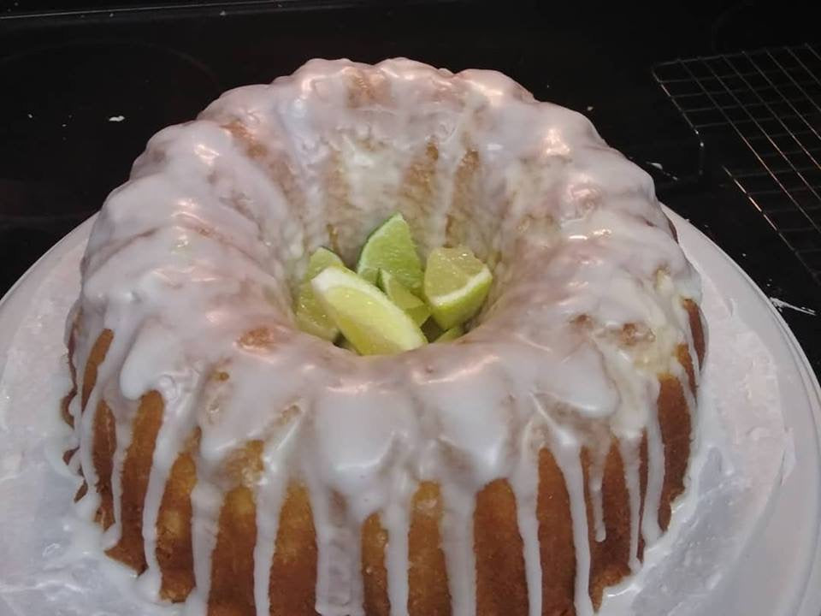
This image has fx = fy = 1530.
Along its longest axis, the lime flesh segment @ x=365, y=314 measures 4.6 centimetres.
The breadth of the center hole of bundt cake is about 7.8 centimetres.
The breadth of the lime flesh segment @ x=365, y=314 is about 2.2 centimetres.
